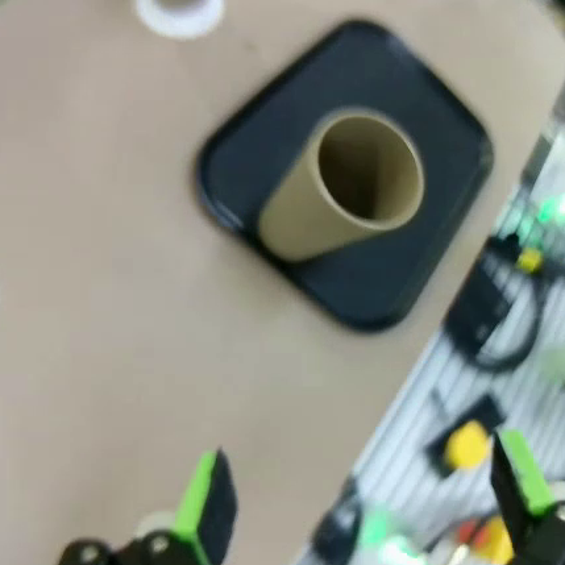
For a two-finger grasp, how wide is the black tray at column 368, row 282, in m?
Maybe 0.258 metres.
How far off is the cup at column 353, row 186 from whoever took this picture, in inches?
Maybe 15.8 inches.
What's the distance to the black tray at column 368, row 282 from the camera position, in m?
0.482 metres from the camera.
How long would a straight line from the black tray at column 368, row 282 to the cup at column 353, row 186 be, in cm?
Around 11.6 centimetres, point to point.
